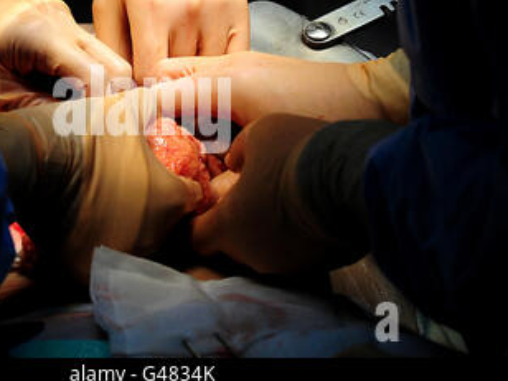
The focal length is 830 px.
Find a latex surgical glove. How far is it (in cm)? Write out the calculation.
Pixel: (287, 88)
Edge pixels: (155, 71), (406, 98)
Span in pixels = sqrt((406 - 155)^2 + (98 - 71)^2) = 252 px
Physical span: about 18.0 cm
Distance from the camera = focal length * physical span / span in pixels = 830 * 18.0 / 252 = 59.3 cm
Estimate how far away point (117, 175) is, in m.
0.540
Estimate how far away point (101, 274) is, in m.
0.499
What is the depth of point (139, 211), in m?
0.539
